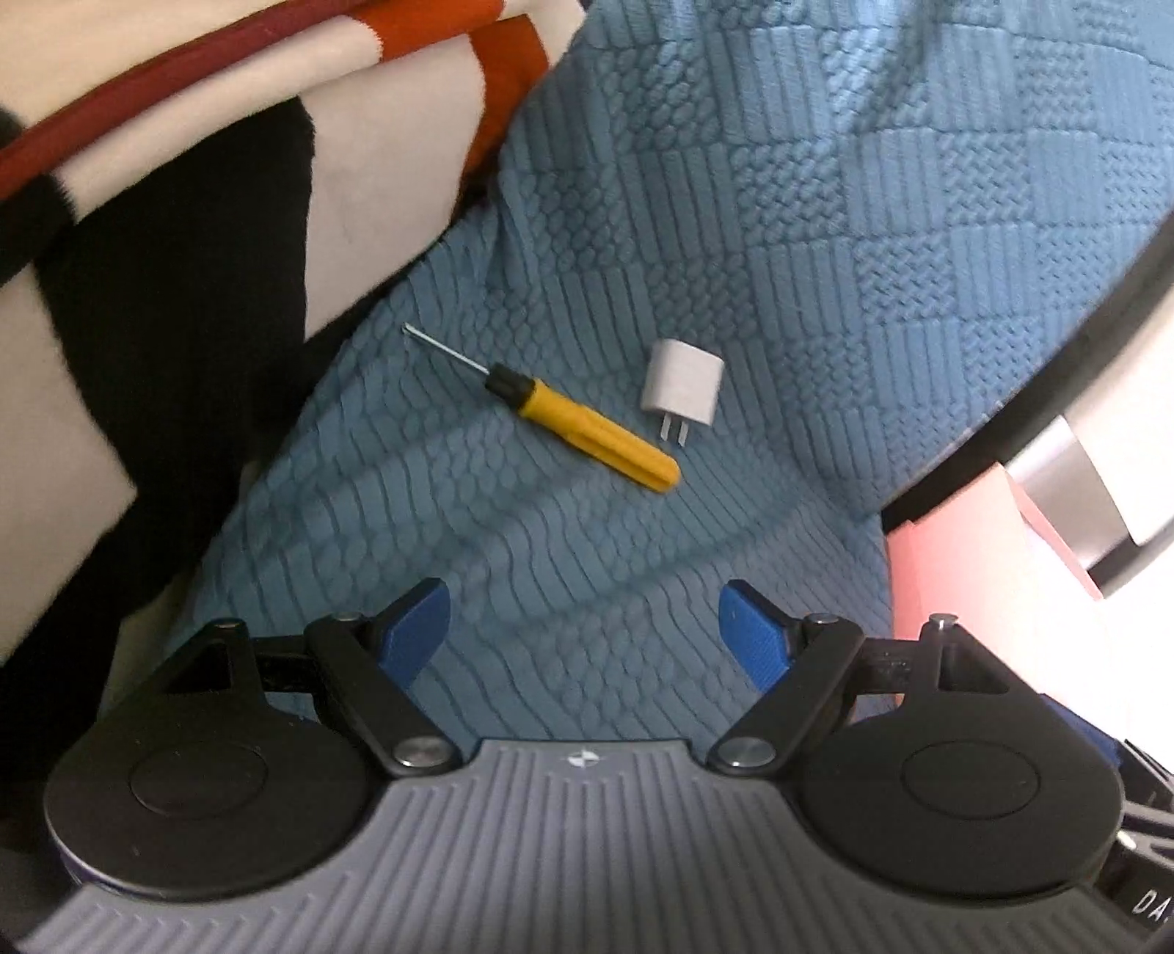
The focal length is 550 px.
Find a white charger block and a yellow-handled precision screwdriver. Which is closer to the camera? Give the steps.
White charger block: at (682, 382), depth: about 31.9 cm
Yellow-handled precision screwdriver: at (585, 428), depth: about 27.3 cm
Depths: 27.3 < 31.9
Closer: yellow-handled precision screwdriver
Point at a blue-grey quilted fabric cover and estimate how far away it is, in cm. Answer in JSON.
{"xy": [878, 203], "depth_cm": 25.1}
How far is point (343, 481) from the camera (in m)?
0.207
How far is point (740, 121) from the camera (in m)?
0.239
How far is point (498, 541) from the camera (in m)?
0.230
